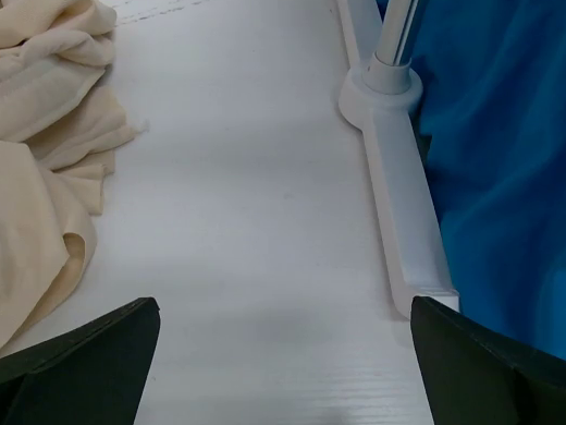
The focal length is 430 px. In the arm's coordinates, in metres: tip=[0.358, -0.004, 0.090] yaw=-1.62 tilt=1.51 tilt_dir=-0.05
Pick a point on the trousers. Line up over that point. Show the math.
Trousers: pixel (1, 210)
Going straight down, the gripper lands at: (280, 381)
Gap right in the image ≈ -0.169 m
Gap up in the image ≈ 0.097 m
Image right, in the arm's axes = (cos(yaw), sin(yaw)) = (cos(-1.62), sin(-1.62)) = (-0.049, -0.999)
Image up, in the arm's axes = (-sin(yaw), cos(yaw)) = (0.999, -0.049)
Move = gap right × image right + gap up × image up = -0.169 × (-0.049, -0.999) + 0.097 × (0.999, -0.049) = (0.105, 0.164) m
Target = tip + move = (0.358, -0.004) + (0.105, 0.164) = (0.463, 0.160) m
Distance to move = √(0.105² + 0.164²) = 0.195 m
Lined up already (within 0.02 m)? 0.195 ≥ 0.02, so no
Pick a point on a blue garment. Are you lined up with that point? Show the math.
Blue garment: pixel (534, 156)
Going straight down, the gripper lands at: (280, 381)
Gap right in the image ≈ 0.112 m
Gap up in the image ≈ 0.074 m
Image right, in the arm's axes = (cos(yaw), sin(yaw)) = (cos(-1.62), sin(-1.62)) = (-0.049, -0.999)
Image up, in the arm's axes = (-sin(yaw), cos(yaw)) = (0.999, -0.049)
Move = gap right × image right + gap up × image up = 0.112 × (-0.049, -0.999) + 0.074 × (0.999, -0.049) = (0.068, -0.116) m
Target = tip + move = (0.358, -0.004) + (0.068, -0.116) = (0.426, -0.120) m
Distance to move = √(0.068² + (-0.116)²) = 0.134 m
Lined up (within 0.02 m)? 0.134 ≥ 0.02, so no
